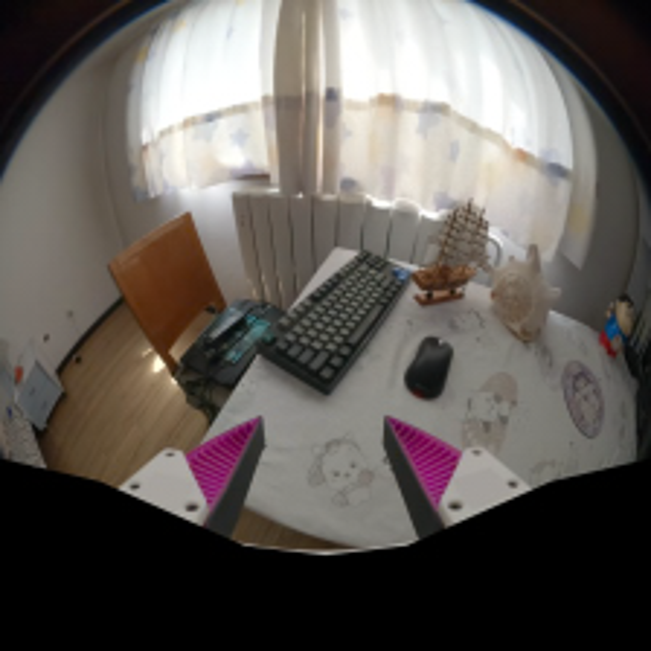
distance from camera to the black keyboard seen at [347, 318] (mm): 425
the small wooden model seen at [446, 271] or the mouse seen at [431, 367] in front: mouse
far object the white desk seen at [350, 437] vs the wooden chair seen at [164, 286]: wooden chair
